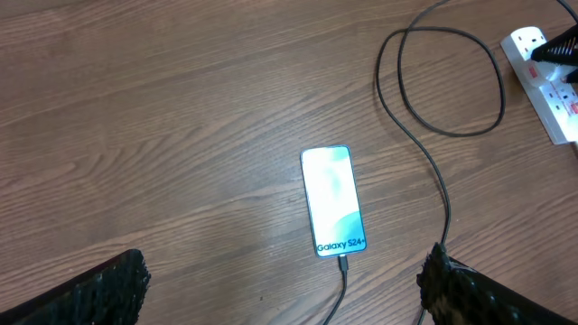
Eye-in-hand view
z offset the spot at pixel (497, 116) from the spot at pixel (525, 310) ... 433mm
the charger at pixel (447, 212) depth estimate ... 453mm
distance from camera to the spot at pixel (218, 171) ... 435mm
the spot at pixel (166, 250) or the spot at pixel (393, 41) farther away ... The spot at pixel (393, 41)
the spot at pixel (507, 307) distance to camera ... 62mm
